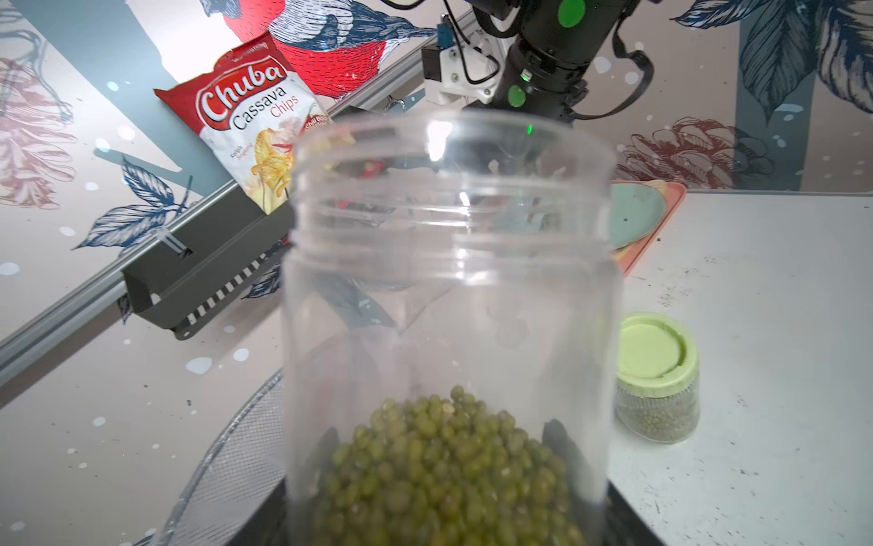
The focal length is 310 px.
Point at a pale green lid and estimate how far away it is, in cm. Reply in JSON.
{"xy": [656, 346], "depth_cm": 29.4}
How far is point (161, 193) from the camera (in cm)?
46.4
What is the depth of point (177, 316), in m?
0.365
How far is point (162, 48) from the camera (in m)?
0.437
